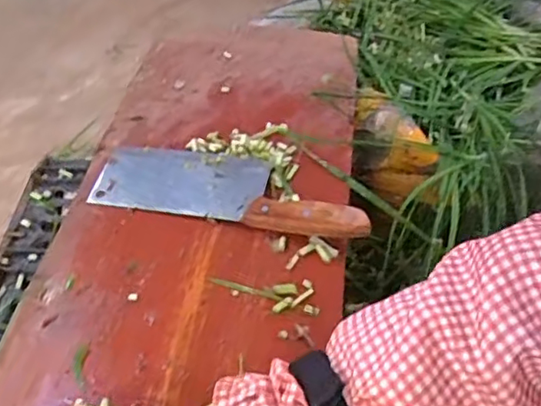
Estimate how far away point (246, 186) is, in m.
0.586
